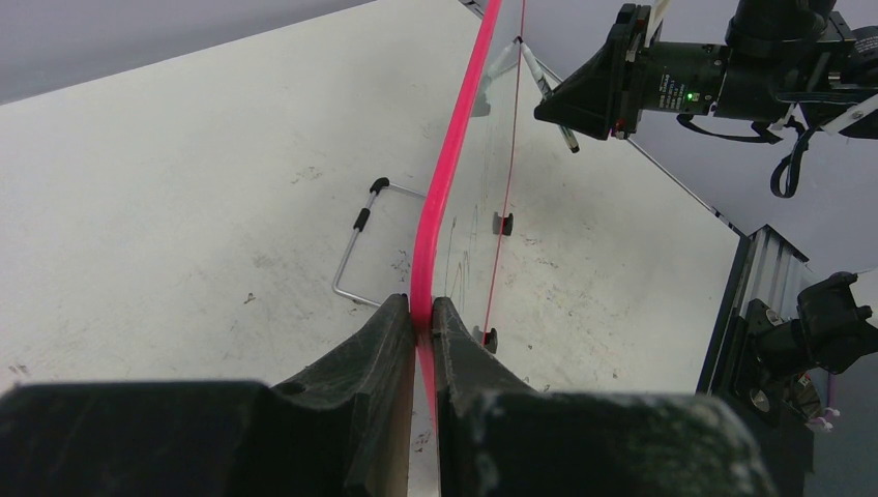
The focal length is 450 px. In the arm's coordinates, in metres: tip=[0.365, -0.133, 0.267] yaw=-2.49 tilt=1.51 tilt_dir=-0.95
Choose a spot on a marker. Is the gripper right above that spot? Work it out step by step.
Marker: at (572, 140)
Going straight down, the gripper lands at: (306, 453)
Error right in the picture ~ 0.210 m
Error up in the picture ~ 0.310 m
Picture right, in the arm's axes = (cos(yaw), sin(yaw)) = (cos(-2.49), sin(-2.49)) = (-0.795, -0.606)
Picture up, in the arm's axes = (-sin(yaw), cos(yaw)) = (0.606, -0.795)
Move = error right * picture right + error up * picture up = 0.210 * (-0.795, -0.606) + 0.310 * (0.606, -0.795) = (0.021, -0.374) m
New position = tip + move = (0.365, -0.133) + (0.021, -0.374) = (0.386, -0.507) m
Distance to move = sqrt(0.021**2 + (-0.374)**2) = 0.375 m
Lined up (within 0.02 m)? 0.375 >= 0.02, so no
